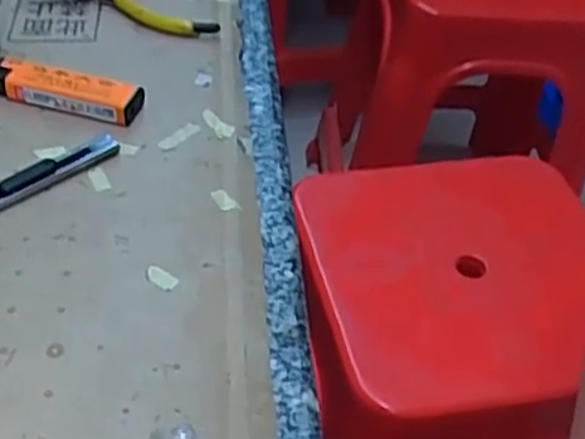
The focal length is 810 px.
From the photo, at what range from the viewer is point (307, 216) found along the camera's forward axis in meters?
0.74

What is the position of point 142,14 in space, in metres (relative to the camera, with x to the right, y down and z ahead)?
(-0.089, -0.121, 0.486)

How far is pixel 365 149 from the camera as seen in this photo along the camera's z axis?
1.17m

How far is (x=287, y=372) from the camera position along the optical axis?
1.061 ft

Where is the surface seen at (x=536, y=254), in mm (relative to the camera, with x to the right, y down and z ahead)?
(210, 31, 724)

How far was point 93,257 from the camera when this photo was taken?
34.4 cm

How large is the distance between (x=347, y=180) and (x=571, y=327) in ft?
0.79

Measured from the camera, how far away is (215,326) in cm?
32.3

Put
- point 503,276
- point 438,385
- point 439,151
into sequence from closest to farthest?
point 438,385
point 503,276
point 439,151

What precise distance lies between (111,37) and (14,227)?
0.17 m

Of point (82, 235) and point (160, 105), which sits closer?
point (82, 235)

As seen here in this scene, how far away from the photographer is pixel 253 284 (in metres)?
0.34

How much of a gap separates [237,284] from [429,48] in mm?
785

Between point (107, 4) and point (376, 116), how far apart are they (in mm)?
663

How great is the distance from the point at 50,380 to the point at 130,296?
0.160 ft

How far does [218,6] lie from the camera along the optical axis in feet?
1.66

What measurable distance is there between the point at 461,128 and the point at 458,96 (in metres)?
0.09

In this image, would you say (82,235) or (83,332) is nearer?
(83,332)

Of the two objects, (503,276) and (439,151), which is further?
(439,151)

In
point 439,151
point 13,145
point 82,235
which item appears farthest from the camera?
point 439,151

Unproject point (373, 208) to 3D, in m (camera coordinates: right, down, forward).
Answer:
(0.074, -0.010, 0.767)

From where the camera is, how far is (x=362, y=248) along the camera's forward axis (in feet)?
2.37

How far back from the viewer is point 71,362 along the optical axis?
0.30 meters
